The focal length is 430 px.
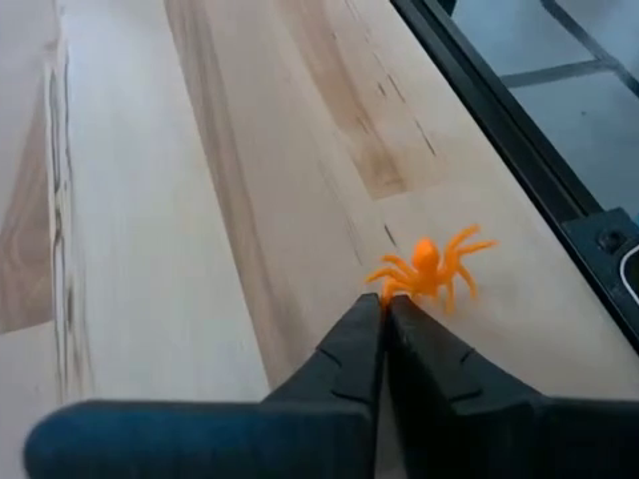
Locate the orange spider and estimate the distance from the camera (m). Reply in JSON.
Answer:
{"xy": [425, 268], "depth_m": 0.119}

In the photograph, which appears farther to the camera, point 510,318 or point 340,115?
point 340,115

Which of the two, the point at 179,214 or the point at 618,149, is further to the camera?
the point at 618,149

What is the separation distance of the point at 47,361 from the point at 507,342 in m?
0.113

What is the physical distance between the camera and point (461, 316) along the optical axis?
11.4 cm

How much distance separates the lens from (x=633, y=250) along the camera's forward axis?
10.7cm

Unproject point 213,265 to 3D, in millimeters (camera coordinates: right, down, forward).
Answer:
(-29, 7, 119)

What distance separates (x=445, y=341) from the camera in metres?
0.077

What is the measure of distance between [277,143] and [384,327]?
7.8cm

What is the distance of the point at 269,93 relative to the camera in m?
0.157

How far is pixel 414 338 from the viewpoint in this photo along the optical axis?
0.079 metres

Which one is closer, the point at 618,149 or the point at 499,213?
the point at 499,213

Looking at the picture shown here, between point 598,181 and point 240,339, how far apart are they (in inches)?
51.70

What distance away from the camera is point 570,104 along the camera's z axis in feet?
4.225

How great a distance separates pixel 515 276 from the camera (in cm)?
12.2

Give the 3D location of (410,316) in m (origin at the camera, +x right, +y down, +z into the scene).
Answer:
(0.019, 0.016, 0.089)

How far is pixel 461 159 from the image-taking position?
14.6 cm

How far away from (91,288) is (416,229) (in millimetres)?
90
